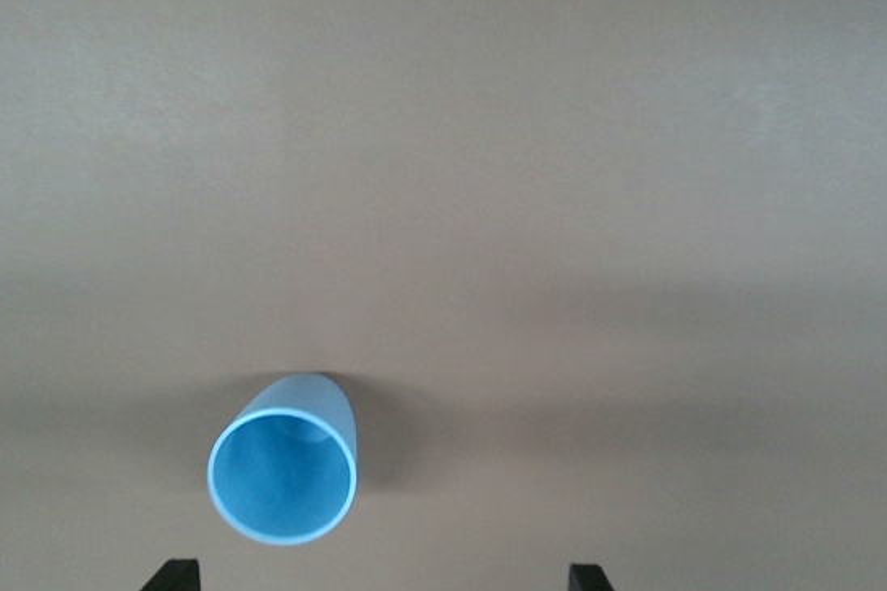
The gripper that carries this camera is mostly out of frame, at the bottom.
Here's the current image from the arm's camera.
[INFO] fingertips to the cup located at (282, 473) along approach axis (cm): 23.5
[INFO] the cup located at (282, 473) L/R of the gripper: left
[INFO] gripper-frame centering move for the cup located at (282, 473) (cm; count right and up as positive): [-8.3, -4.7]
